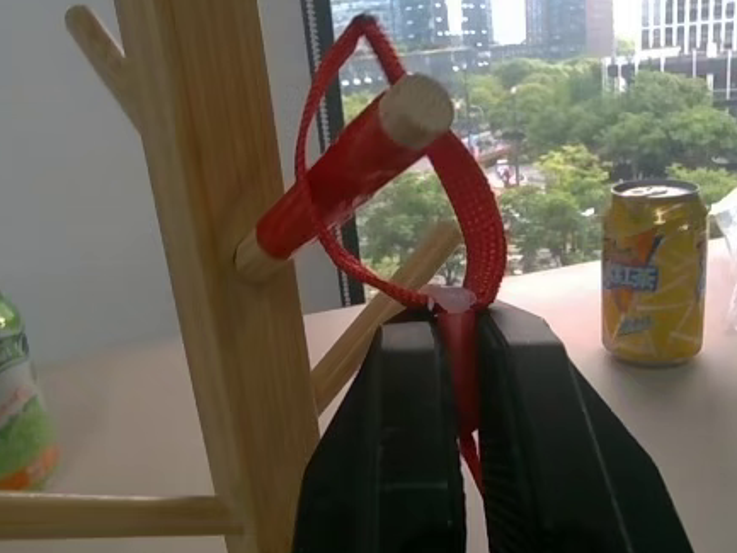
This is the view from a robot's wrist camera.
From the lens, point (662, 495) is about 0.064 metres away.
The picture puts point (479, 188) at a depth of 0.094 metres.
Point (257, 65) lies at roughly 0.132 metres from the camera.
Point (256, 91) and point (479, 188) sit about 0.059 metres from each other.
